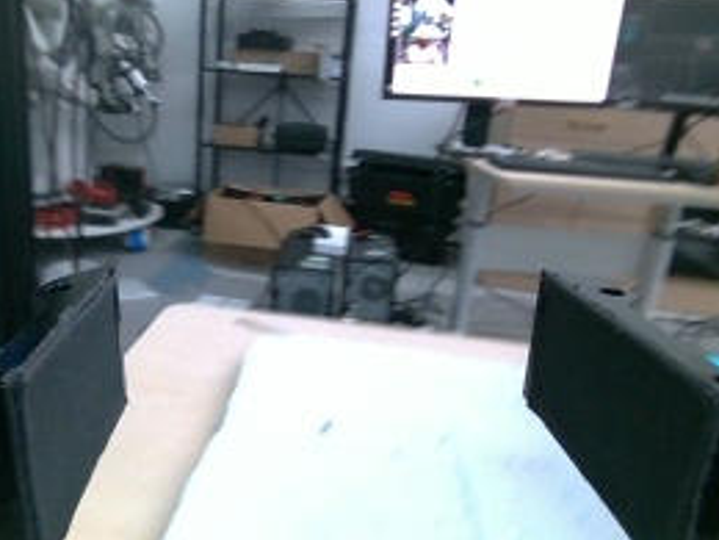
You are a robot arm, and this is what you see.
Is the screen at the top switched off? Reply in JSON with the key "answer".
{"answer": "no"}
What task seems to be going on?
Unclear; perhaps working over a white-covered table
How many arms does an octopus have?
An octopus has eight arms.
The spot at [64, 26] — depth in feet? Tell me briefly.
The camera sees the spot at [64, 26] at a depth of 7.9 feet.
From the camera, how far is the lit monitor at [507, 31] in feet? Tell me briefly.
The lit monitor at [507, 31] lies at roughly 5.5 feet from the camera.
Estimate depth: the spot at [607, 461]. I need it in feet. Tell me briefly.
From the lens, the spot at [607, 461] is about 0.3 feet away.
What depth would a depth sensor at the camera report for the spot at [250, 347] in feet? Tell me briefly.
Measured from the camera, the spot at [250, 347] is 1.4 feet away.
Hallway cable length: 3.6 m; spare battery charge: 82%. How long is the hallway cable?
The hallway cable is 3.6 m long.
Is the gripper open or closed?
Open
